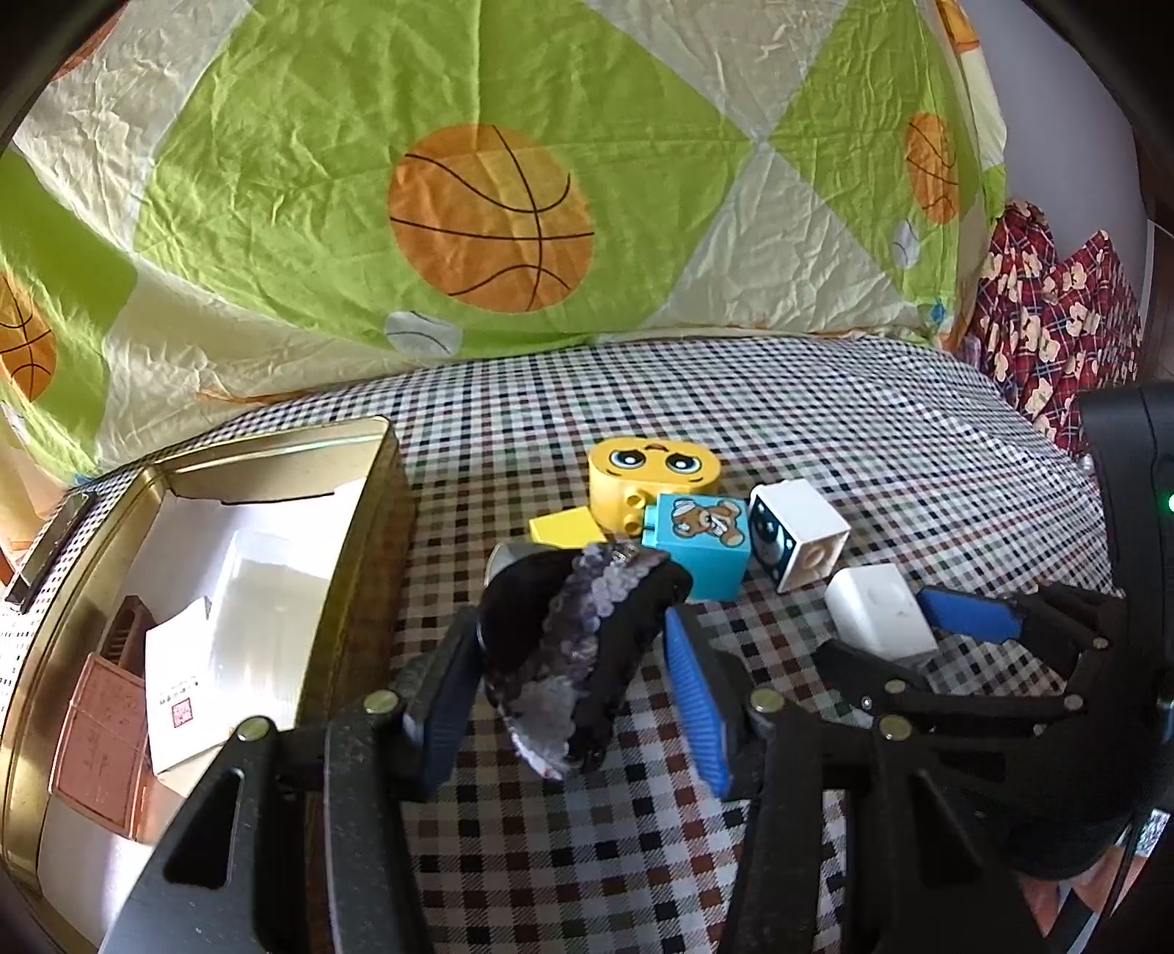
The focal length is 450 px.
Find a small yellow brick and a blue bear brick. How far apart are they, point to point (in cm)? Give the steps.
Small yellow brick: pixel (572, 528), depth ≈ 17.6 cm
Blue bear brick: pixel (703, 534), depth ≈ 16.8 cm
Offset in the image plane ≈ 5.0 cm
Depth offset = 17.6 − 16.8 = 0.8 cm
Straight-line distance = √(offset in the image plane² + depth offset²) = √(5.0² + 0.8²) = 5.1 cm
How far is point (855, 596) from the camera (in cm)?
15.1
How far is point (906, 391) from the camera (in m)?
0.343
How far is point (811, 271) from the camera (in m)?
0.371
